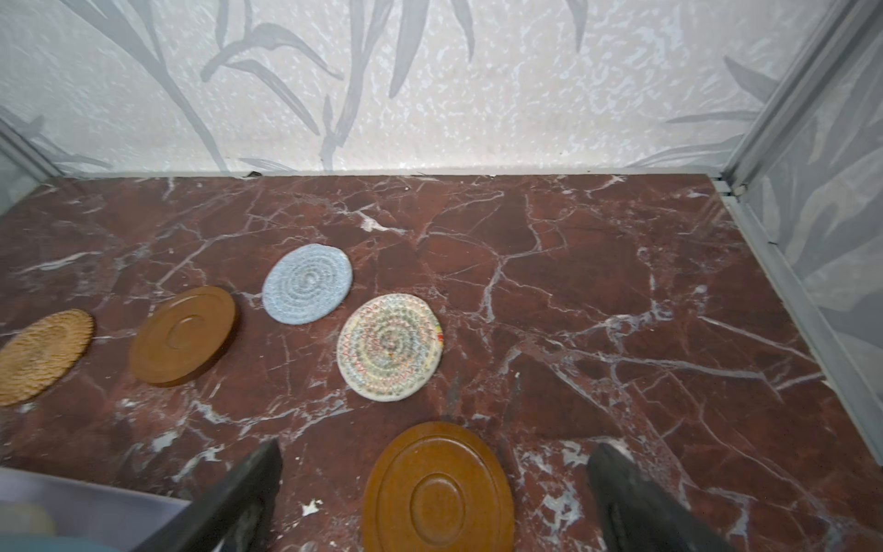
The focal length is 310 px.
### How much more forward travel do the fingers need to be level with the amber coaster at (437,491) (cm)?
7.8 centimetres

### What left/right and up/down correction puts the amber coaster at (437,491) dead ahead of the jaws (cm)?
right: 0.8 centimetres and down: 15.0 centimetres

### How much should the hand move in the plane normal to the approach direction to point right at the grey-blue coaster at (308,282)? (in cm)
left: 13.8 centimetres and down: 8.2 centimetres

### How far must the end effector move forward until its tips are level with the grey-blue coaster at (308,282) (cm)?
26.3 centimetres

